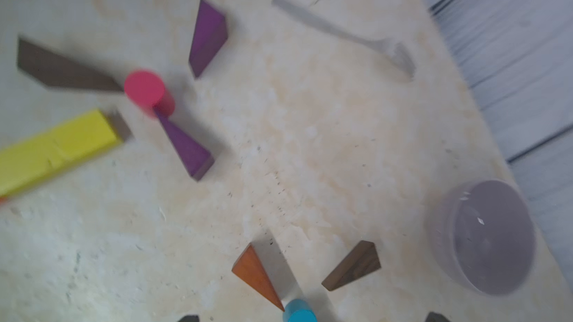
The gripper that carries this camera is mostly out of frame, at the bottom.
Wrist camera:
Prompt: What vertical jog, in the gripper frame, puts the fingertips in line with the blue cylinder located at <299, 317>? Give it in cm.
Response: The gripper should go 10.5 centimetres down.

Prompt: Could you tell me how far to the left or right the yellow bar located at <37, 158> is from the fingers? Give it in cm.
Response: My estimate is 22.3 centimetres to the left.

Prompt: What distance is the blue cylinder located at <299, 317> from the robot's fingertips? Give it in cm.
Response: Close to 13.1 centimetres.

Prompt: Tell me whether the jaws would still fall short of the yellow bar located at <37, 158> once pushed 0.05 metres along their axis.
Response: Yep

